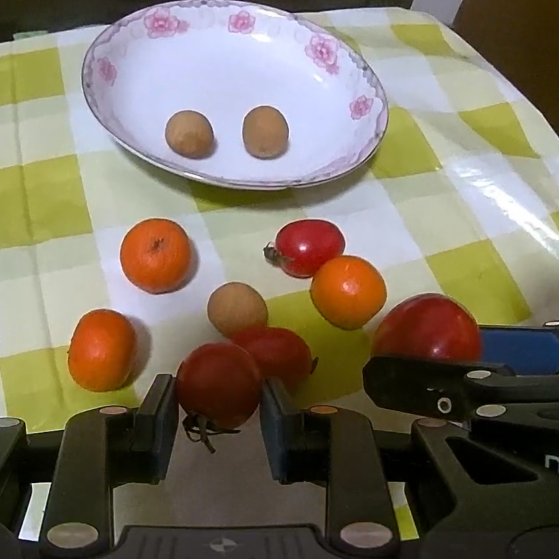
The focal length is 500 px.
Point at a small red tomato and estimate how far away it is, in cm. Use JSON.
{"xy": [303, 245], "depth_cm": 23.5}
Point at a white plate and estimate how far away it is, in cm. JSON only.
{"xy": [221, 59], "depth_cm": 32.5}
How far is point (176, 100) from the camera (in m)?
0.298
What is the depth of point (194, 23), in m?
0.325
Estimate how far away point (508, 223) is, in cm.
28.8
